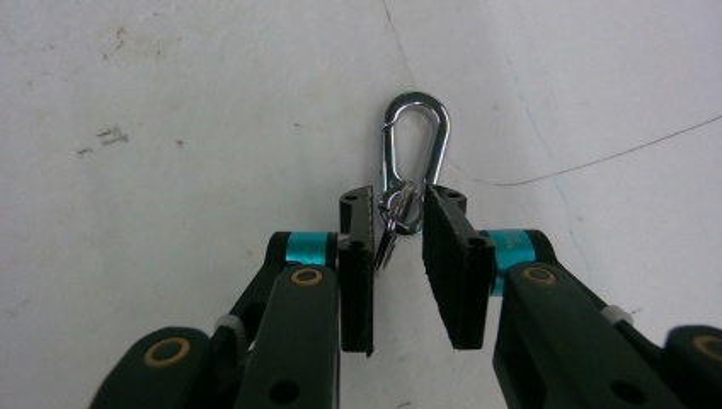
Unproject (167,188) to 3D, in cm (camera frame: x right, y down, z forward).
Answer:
(-6.2, -0.5, 11.9)

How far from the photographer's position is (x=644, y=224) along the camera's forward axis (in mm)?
133

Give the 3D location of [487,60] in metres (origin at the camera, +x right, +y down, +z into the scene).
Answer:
(0.046, -0.051, 0.132)

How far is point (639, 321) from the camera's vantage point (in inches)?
5.13

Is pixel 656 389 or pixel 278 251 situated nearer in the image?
pixel 656 389

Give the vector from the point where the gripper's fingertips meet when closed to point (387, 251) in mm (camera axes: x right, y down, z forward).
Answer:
(0, 9, 6)

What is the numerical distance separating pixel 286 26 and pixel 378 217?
0.073m

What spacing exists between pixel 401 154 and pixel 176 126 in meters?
0.075

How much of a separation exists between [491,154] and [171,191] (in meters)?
0.108

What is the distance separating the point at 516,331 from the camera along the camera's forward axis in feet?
0.210

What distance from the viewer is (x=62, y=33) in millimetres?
120

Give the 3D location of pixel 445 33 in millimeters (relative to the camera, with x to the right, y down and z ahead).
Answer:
(30, -61, 131)

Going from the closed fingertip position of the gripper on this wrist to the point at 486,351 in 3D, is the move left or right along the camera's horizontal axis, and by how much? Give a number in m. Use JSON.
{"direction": "right", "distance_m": 0.033}

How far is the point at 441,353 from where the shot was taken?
123 mm

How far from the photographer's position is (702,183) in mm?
136

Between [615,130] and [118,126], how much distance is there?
17.3cm

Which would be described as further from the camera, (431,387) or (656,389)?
(431,387)

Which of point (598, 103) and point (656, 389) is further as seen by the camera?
point (598, 103)

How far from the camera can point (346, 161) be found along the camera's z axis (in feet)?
0.410

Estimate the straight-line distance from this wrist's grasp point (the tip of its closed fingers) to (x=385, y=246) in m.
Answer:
0.007

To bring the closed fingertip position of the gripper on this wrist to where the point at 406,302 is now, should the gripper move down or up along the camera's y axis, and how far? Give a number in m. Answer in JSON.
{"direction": "down", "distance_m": 0.026}

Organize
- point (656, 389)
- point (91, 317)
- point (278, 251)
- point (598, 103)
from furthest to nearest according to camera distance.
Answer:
point (598, 103) → point (91, 317) → point (278, 251) → point (656, 389)

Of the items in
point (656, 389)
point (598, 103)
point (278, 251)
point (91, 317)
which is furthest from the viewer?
point (598, 103)

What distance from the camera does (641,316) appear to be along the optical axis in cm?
13.1

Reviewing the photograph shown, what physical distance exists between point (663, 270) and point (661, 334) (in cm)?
2.3

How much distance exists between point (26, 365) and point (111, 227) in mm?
48

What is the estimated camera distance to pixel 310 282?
6.7 cm
